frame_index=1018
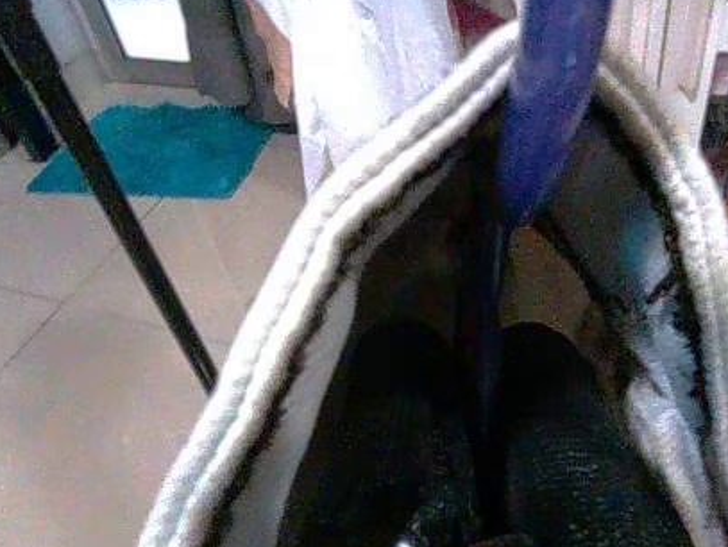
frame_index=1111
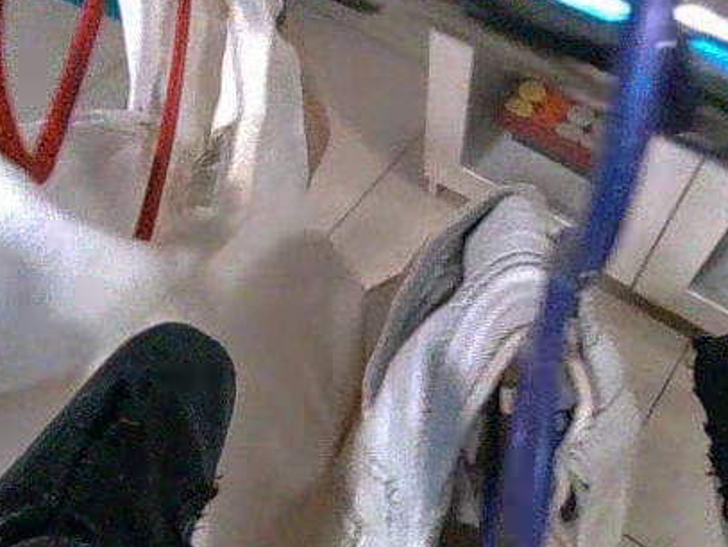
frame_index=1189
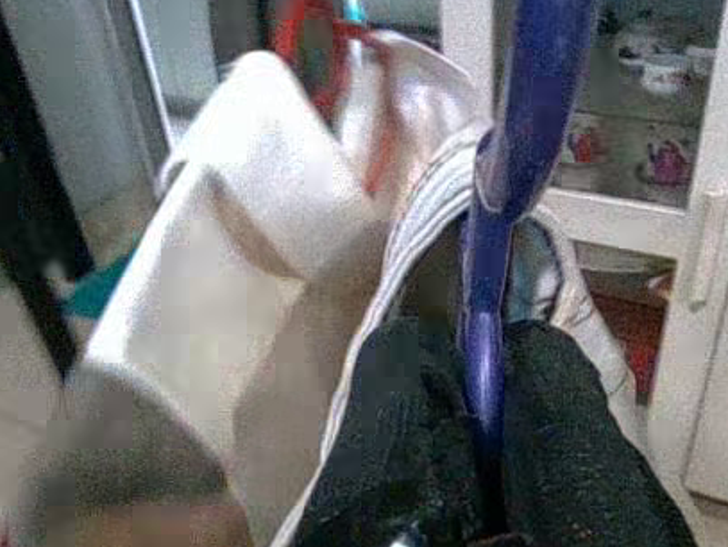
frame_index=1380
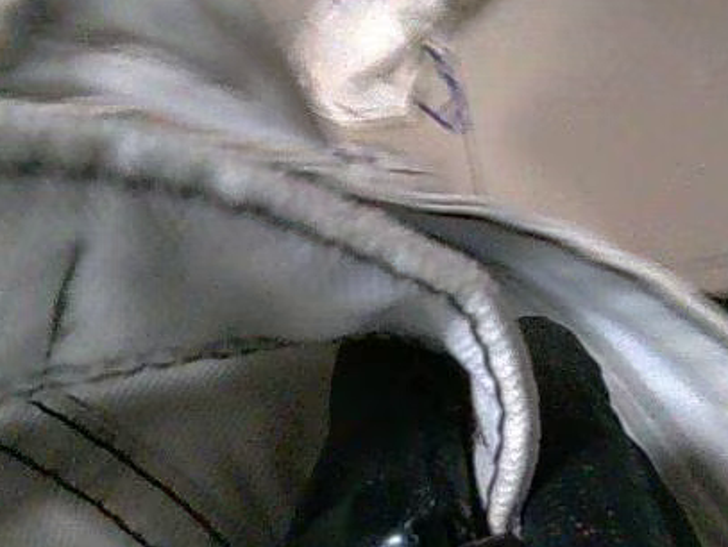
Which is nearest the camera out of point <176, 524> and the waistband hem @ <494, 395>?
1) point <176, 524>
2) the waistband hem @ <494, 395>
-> 2
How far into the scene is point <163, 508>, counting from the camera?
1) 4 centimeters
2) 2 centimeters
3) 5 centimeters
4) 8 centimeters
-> 4
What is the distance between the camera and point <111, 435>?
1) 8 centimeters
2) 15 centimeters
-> 1
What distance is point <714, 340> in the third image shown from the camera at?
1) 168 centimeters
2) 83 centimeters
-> 2
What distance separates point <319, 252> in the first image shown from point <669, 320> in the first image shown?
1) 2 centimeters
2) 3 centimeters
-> 2
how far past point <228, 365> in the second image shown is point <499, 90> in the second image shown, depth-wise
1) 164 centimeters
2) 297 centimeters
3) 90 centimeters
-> 3
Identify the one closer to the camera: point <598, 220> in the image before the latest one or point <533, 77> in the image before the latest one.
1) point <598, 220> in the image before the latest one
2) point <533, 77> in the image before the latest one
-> 2
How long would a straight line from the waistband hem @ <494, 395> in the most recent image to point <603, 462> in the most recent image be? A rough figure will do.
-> 1 centimeter
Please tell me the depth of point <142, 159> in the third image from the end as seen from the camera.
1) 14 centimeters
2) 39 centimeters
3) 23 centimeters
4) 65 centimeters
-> 3
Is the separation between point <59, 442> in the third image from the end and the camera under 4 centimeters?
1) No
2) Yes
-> 1
